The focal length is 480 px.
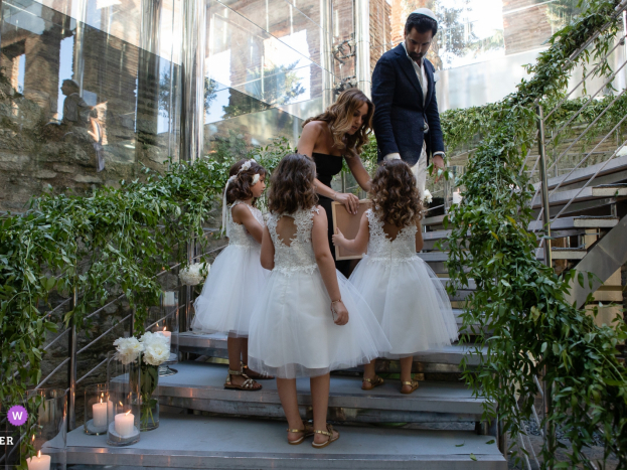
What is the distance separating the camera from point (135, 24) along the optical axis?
472cm

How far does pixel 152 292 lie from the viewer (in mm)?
2922

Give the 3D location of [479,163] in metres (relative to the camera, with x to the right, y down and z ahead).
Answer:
(0.92, -0.40, 2.65)

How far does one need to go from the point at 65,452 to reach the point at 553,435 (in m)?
2.28

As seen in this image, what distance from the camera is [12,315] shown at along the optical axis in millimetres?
1907

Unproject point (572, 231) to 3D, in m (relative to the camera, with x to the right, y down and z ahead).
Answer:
(1.96, -0.02, 3.64)

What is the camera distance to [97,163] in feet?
13.7

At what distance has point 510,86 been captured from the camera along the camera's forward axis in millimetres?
8731

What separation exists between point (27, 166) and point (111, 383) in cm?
200

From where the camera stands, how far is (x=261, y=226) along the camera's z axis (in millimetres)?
3130

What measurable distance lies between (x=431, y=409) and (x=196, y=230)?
81.7 inches

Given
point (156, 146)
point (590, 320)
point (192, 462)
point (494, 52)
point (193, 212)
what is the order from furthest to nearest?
point (494, 52)
point (156, 146)
point (193, 212)
point (192, 462)
point (590, 320)

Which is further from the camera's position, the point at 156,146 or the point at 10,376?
the point at 156,146

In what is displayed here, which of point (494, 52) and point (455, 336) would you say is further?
point (494, 52)

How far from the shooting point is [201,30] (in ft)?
17.0

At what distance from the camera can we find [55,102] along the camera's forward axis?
3.87m

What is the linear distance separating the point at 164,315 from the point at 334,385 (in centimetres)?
171

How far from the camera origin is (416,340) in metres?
2.68

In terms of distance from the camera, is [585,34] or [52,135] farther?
[52,135]

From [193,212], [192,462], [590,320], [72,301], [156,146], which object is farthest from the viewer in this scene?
[156,146]

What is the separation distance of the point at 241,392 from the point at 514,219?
1.88 metres

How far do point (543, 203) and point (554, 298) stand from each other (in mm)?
1219

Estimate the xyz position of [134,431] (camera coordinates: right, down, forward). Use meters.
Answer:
(-1.00, 1.10, 2.64)
